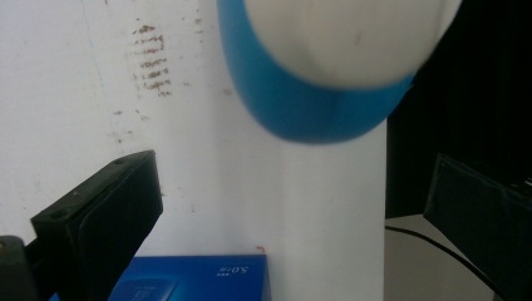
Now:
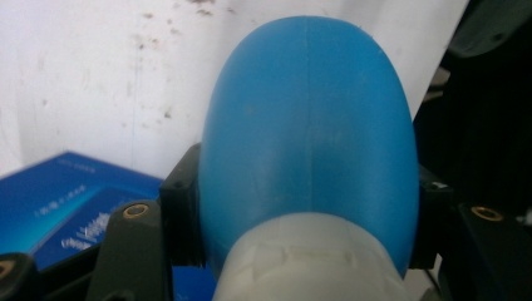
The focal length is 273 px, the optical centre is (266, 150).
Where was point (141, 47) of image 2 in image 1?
[119, 141]
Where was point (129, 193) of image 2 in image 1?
[144, 281]
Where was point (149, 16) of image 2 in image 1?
[119, 113]
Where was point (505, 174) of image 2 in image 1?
[502, 139]
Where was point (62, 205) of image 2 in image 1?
out of view
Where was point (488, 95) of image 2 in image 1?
[453, 73]
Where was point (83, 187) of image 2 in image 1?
hidden
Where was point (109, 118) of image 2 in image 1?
hidden
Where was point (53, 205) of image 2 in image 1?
out of view
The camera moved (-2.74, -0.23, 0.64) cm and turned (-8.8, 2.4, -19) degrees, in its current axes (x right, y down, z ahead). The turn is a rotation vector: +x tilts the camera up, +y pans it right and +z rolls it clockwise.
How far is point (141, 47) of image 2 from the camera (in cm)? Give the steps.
Match in image 1: (119, 141)
Lens distortion: small
Without the rotation = (119, 141) rotated by (8.8, -2.4, 19) degrees = (118, 46)
Parallax in x = 118 − 141 = -23 px
Pixels from centre = 118 − 266 = -148 px
Depth = (focal length × move right − pixels from centre × move ahead) ÷ parallax = (273 × (-2.74) − (-148) × 0.64) ÷ (-23) = (-748.02 − (-94.72)) ÷ (-23) = -653.3 ÷ (-23) = 28.4 cm
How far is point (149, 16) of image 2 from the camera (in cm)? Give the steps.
Match in image 1: (119, 113)
Lens distortion: small
Without the rotation = (119, 113) rotated by (8.8, -2.4, 19) degrees = (125, 16)
Parallax in x = 125 − 149 = -24 px
Pixels from centre = 125 − 266 = -141 px
Depth = (focal length × move right − pixels from centre × move ahead) ÷ parallax = (273 × (-2.74) − (-141) × 0.64) ÷ (-24) = (-748.02 − (-90.24)) ÷ (-24) = -657.78 ÷ (-24) = 27.4 cm
